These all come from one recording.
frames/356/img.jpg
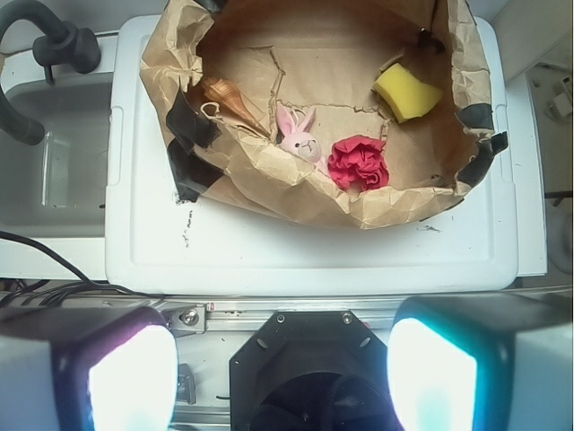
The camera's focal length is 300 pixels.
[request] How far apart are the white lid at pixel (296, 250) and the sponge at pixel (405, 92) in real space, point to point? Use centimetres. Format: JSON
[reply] {"value_cm": 18.5}
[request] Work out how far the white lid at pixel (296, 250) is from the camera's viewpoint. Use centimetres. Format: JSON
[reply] {"value_cm": 30.0}
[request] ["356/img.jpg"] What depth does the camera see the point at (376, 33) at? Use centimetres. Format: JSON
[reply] {"value_cm": 30.8}
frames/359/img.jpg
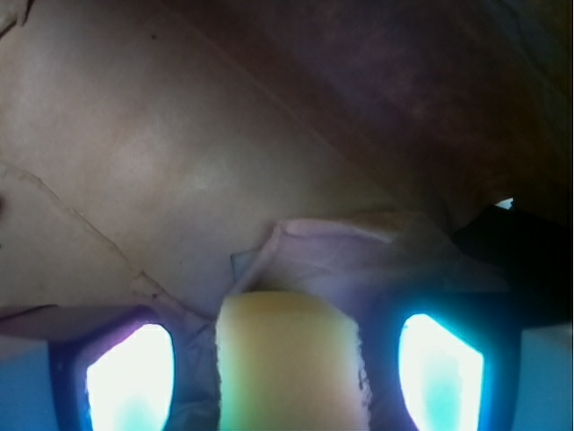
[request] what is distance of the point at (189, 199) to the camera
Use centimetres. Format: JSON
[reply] {"value_cm": 8.8}
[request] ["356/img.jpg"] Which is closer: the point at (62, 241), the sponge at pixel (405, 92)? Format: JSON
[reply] {"value": "sponge at pixel (405, 92)"}
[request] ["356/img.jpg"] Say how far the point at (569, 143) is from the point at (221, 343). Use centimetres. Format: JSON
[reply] {"value_cm": 45.5}
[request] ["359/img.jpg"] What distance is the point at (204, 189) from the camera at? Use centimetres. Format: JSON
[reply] {"value_cm": 8.8}
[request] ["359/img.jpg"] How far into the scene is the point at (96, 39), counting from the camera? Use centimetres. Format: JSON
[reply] {"value_cm": 8.0}
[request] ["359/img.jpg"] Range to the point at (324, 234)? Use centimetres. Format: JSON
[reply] {"value_cm": 8.7}
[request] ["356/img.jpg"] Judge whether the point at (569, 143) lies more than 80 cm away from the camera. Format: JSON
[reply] {"value": false}
